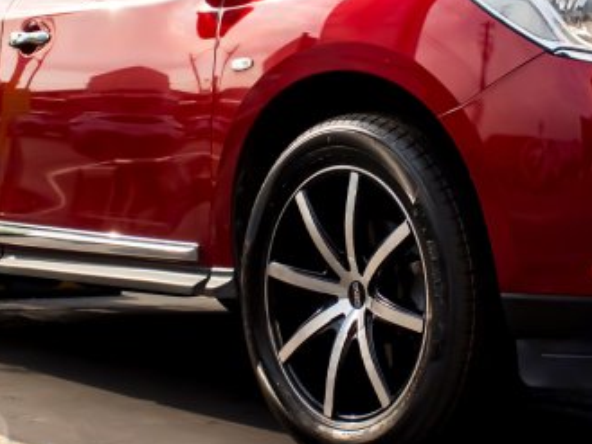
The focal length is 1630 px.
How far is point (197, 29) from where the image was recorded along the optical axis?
14.3 feet

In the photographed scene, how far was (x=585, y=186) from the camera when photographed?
3.35 m

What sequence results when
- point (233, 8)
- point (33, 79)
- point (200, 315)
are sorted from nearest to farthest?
point (233, 8) → point (33, 79) → point (200, 315)

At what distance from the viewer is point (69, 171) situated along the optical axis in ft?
15.8

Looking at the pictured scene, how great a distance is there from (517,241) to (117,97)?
1.54 m

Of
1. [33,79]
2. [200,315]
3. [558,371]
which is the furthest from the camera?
[200,315]

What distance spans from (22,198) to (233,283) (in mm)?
1103

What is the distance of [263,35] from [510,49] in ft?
2.75

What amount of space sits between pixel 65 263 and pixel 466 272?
5.50 feet

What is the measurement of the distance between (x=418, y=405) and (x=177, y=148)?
3.74ft

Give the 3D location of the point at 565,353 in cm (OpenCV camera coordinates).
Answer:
(57, 28, 343)

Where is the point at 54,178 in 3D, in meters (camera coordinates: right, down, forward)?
(-0.71, -0.13, 4.90)

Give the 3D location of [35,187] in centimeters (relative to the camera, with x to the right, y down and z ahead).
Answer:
(-79, -11, 500)

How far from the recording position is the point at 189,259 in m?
4.33

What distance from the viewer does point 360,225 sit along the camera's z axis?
12.5 ft

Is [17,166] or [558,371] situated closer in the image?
[558,371]

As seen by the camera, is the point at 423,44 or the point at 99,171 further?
the point at 99,171

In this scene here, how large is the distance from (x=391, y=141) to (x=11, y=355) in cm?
271

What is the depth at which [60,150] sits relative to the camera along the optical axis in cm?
485

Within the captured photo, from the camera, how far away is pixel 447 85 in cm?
356

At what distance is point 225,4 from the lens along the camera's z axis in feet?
14.0

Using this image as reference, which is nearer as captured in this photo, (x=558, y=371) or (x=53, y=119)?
(x=558, y=371)

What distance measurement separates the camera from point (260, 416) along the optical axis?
4.66 meters
